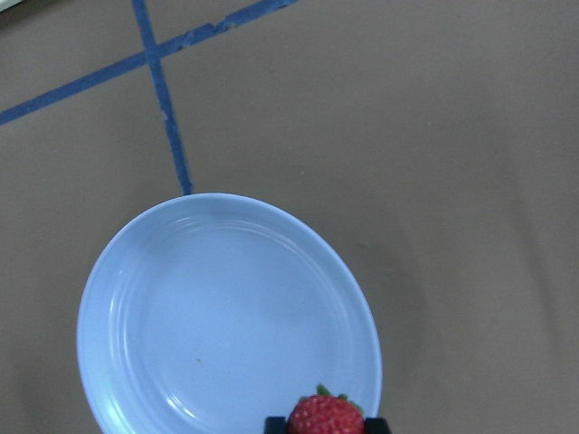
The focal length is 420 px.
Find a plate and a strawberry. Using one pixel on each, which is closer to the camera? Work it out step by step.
Plate: at (220, 307), depth ≈ 28.1 cm
Strawberry: at (322, 413), depth ≈ 14.7 cm
Comparison: 14.7 < 28.1
Closer to the camera: strawberry
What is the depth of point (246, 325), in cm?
27.7
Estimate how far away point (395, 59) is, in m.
0.253
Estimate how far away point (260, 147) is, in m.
0.275
